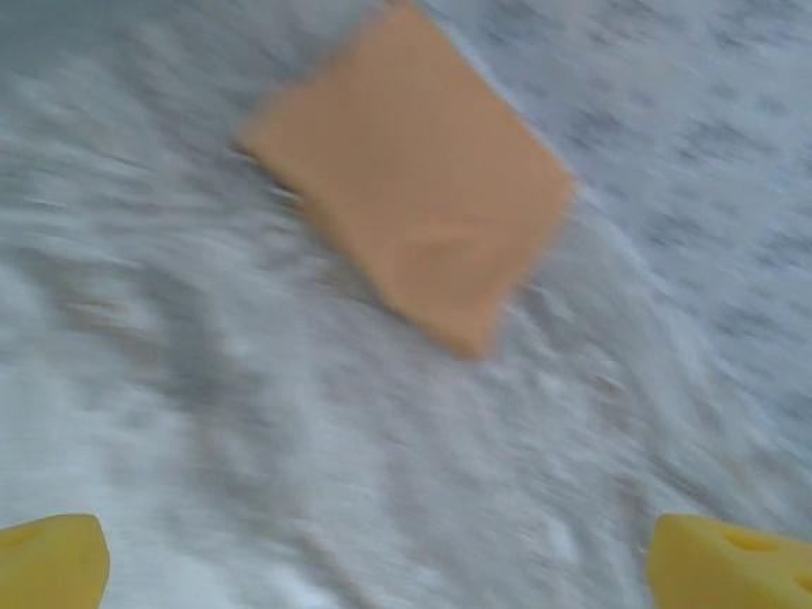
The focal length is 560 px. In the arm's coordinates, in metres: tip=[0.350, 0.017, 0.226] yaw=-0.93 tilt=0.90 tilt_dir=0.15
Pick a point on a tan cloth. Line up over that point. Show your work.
Tan cloth: pixel (412, 168)
Going straight down, the gripper lands at: (155, 527)
Error right in the picture ≈ 0.131 m
Error up in the picture ≈ 0.224 m
Picture right, in the arm's axes = (cos(yaw), sin(yaw)) = (cos(-0.93), sin(-0.93)) = (0.598, -0.802)
Picture up, in the arm's axes = (-sin(yaw), cos(yaw)) = (0.802, 0.598)
Move = error right × picture right + error up × picture up = 0.131 × (0.598, -0.802) + 0.224 × (0.802, 0.598) = (0.258, 0.029) m
New position = tip + move = (0.350, 0.017) + (0.258, 0.029) = (0.608, 0.046) m
Length of the move = √(0.258² + 0.029²) = 0.260 m
Lined up before the move (within 0.02 m)? 0.260 ≥ 0.02, so no
